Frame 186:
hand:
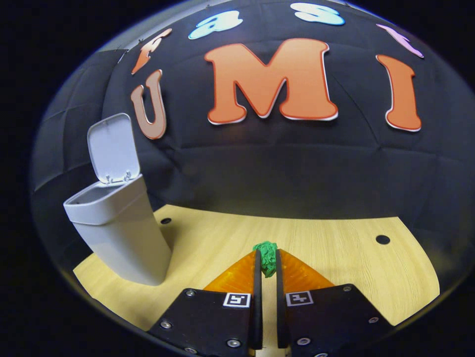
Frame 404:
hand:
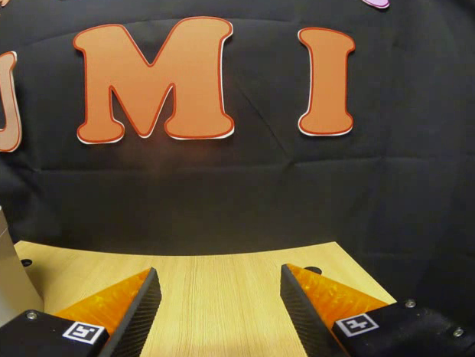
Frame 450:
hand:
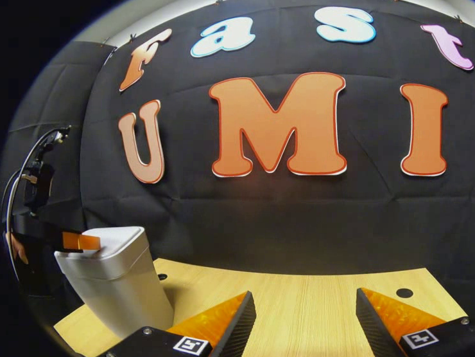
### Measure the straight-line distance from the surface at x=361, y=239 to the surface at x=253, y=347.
42.6 centimeters or so.

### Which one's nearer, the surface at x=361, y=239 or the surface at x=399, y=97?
The surface at x=399, y=97, by the look of it.

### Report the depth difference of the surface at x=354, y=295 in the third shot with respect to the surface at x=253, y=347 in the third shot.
The surface at x=354, y=295 in the third shot is farther by 10.5 centimeters.

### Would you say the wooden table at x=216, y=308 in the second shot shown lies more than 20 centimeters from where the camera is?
Yep.

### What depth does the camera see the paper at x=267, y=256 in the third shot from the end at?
12.5 centimeters from the camera.

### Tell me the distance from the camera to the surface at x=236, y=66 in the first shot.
The depth is 34.6 centimeters.

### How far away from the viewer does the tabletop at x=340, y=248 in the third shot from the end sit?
Close to 32.0 centimeters.

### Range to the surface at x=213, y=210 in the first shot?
That's 62.3 centimeters.

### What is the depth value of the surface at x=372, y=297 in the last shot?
Roughly 8.9 centimeters from the viewpoint.

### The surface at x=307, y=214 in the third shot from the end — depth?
The camera is 47.6 centimeters from the surface at x=307, y=214 in the third shot from the end.

